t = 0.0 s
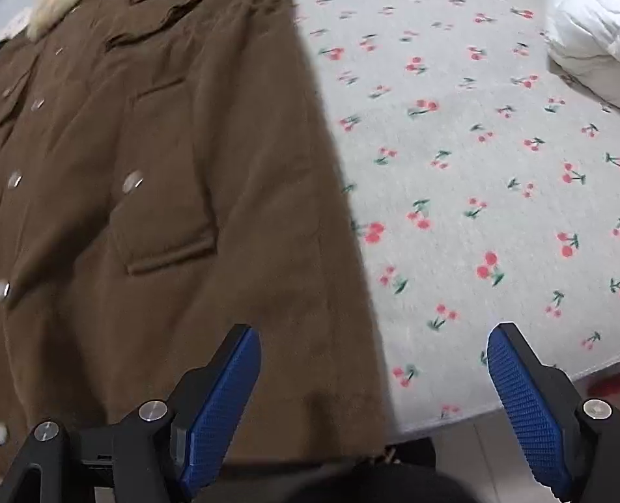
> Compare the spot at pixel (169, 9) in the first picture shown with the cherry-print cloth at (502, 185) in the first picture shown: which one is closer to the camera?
cherry-print cloth at (502, 185) in the first picture shown
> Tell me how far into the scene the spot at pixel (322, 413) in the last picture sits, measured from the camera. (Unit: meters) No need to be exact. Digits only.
0.16
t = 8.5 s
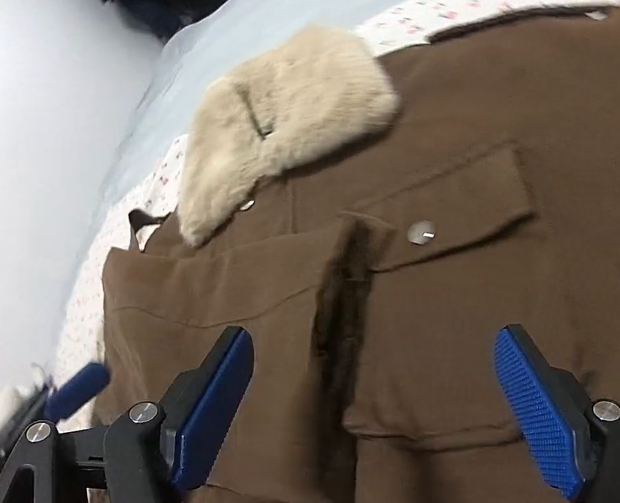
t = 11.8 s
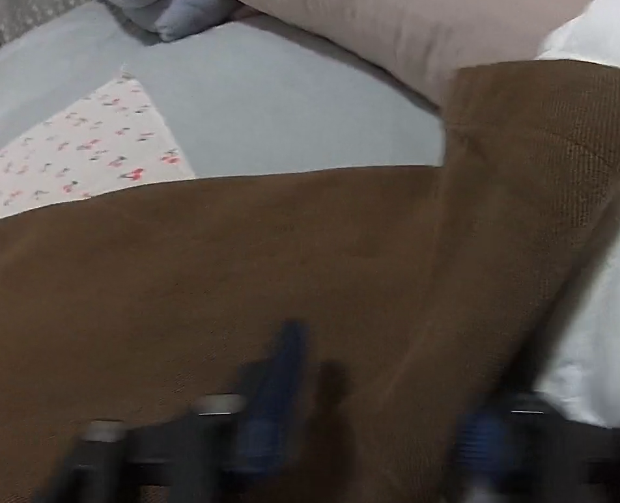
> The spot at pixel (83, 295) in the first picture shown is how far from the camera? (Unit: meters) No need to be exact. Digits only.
0.21
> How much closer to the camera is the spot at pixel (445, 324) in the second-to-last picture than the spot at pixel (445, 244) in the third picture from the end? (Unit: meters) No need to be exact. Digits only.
0.04
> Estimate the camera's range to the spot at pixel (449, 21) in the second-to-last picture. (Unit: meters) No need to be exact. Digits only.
0.30
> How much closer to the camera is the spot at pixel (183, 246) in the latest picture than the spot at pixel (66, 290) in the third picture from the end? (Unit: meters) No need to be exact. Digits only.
0.05
